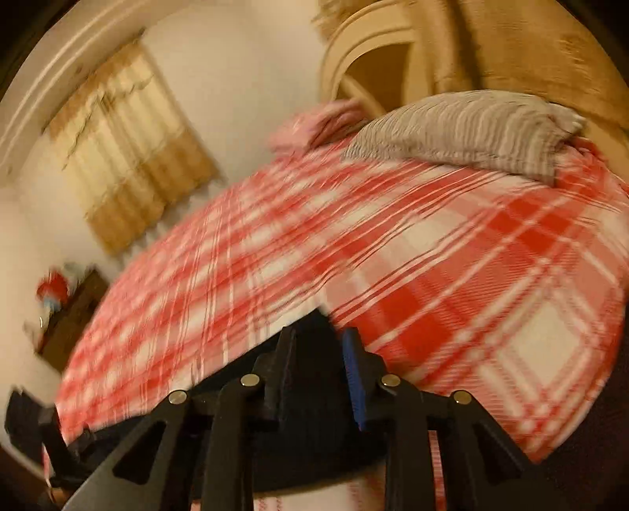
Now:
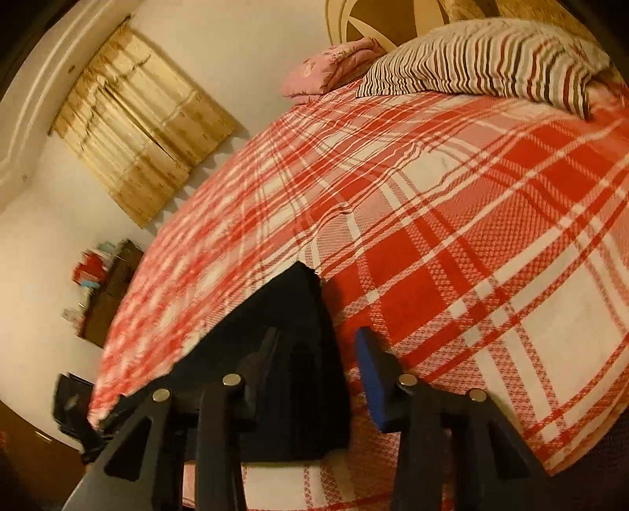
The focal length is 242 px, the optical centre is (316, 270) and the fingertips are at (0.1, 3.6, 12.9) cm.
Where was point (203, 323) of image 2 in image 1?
[197, 363]
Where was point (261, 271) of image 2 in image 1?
[265, 317]
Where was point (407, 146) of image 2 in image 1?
[401, 212]
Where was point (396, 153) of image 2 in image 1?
[392, 219]
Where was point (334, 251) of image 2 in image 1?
[344, 302]
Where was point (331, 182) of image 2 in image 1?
[327, 241]
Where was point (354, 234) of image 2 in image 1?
[361, 288]
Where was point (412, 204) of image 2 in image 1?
[413, 264]
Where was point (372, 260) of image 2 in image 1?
[384, 308]
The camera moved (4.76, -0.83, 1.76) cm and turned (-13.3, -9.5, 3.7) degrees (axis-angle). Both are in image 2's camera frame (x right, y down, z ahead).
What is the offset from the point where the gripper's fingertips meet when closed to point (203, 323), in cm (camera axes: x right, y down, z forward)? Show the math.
Same point in image 1: (197, 363)
Lens distortion: too large to triangulate
Depth by eye ≈ 28.9 cm
Right of the camera ≈ -14.8 cm
Down from the camera ≈ 6.9 cm
From the fingertips = (right, down, depth) - fingertips = (-14.8, 6.9, 28.9) - (0.1, 3.6, 12.9) = (-14.9, 3.3, 16.0) cm
Between the fingers? no
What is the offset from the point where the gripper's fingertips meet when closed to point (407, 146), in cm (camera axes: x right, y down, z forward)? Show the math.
Same point in image 1: (401, 212)
Lens distortion: too large to triangulate
Depth by eye ≈ 23.5 cm
Right of the camera ≈ 10.3 cm
Down from the camera ≈ -14.1 cm
From the fingertips = (right, down, depth) - fingertips = (10.3, -14.1, 23.5) - (0.1, 3.6, 12.9) = (10.2, -17.7, 10.6) cm
Between the fingers? no
